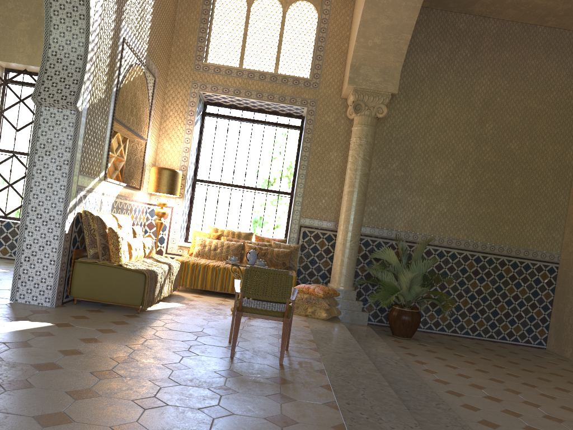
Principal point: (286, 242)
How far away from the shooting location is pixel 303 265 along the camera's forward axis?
508 inches

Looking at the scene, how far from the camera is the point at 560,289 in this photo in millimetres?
12838

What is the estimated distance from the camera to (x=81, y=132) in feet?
26.0

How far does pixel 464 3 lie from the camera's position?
12.3 meters

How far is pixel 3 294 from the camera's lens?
8.29 m

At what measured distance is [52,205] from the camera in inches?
305

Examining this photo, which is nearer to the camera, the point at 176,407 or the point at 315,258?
the point at 176,407

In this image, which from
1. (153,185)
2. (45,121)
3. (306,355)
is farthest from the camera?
(153,185)

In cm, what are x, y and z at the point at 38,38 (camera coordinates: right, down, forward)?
(-629, -519, 1260)

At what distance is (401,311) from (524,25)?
8.18m

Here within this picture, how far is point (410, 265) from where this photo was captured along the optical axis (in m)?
12.2

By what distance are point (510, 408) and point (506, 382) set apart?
1665 mm

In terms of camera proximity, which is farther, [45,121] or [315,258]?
[315,258]

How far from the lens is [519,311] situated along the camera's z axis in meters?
13.1

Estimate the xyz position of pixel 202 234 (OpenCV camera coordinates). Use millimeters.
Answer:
(-2101, -195, 12360)

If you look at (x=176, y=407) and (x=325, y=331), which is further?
(x=325, y=331)

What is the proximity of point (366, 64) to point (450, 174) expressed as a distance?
3.64 meters

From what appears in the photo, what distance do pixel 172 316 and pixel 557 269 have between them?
1018cm

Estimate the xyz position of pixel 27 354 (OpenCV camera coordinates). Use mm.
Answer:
(-2785, 1202, 5321)

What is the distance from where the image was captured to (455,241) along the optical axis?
13.0 metres

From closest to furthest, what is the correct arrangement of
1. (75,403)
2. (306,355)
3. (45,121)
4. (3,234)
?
(75,403) < (306,355) < (45,121) < (3,234)

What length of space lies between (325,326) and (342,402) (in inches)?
174

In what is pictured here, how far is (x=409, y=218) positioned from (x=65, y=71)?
8.69 meters
